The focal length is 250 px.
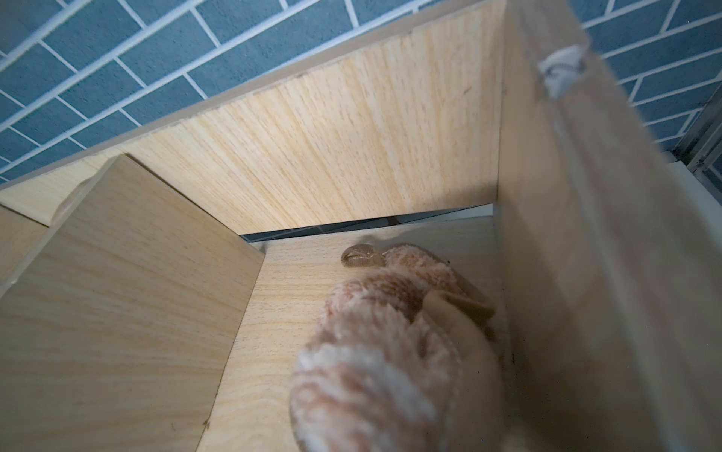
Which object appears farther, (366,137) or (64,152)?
(64,152)

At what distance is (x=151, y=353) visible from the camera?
13.7 cm

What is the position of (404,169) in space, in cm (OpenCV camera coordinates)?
(2.1, -3.0, 12.9)

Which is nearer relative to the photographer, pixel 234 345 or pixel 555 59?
pixel 555 59

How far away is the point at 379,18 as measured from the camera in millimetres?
268

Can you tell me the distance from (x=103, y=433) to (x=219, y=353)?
0.06 metres

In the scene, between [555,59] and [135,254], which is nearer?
[555,59]

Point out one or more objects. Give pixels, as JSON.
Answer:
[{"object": "cloth", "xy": [383, 351]}]

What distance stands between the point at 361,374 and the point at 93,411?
136mm

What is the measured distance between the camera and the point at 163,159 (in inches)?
5.46

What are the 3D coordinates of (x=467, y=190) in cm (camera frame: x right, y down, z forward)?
(5.7, -2.1, 13.6)

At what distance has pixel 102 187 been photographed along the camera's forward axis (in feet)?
0.41

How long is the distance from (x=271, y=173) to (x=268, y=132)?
0.079 feet

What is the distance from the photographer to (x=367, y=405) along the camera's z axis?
0.06 metres

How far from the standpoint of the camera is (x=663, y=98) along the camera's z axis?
1.117ft

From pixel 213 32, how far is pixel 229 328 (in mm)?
294

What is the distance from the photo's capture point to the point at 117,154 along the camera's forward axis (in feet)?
0.45

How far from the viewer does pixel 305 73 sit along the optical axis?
10.3 centimetres
